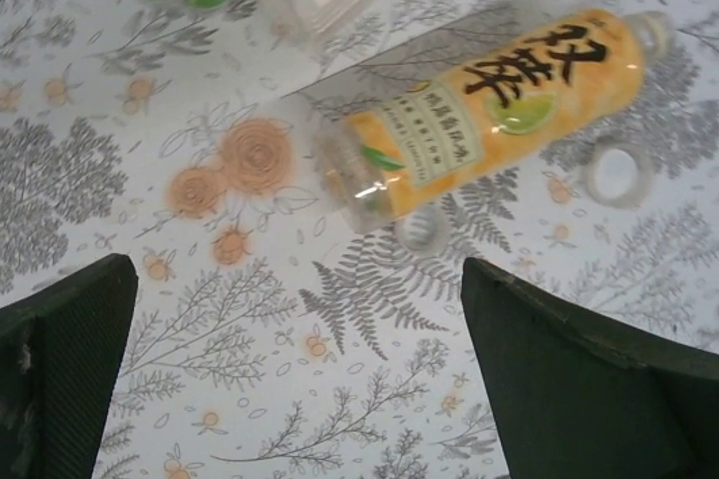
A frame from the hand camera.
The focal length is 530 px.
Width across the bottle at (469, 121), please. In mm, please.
58 mm
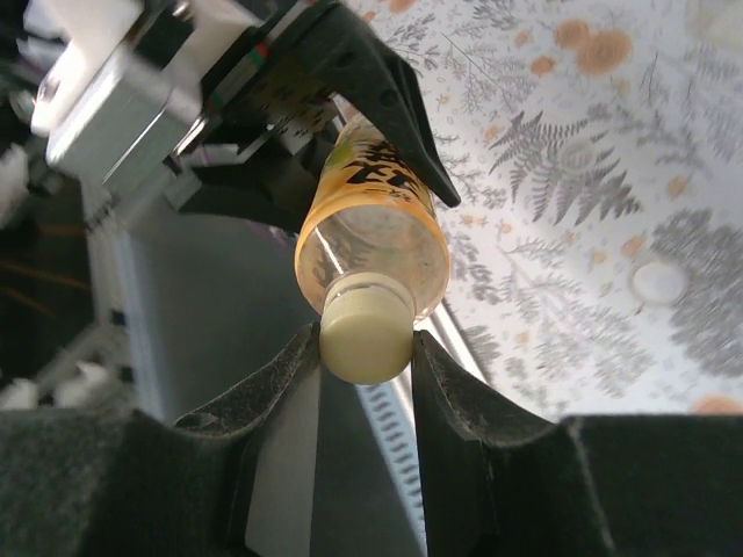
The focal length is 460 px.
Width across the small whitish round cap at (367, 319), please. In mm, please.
28 mm
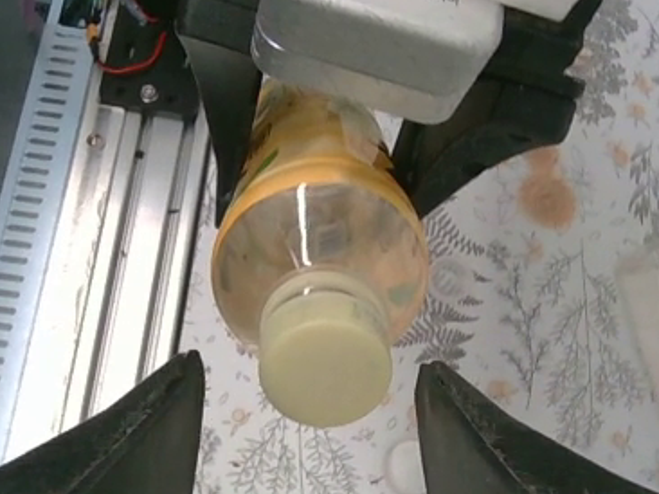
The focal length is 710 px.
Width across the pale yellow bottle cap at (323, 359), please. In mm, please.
29 mm
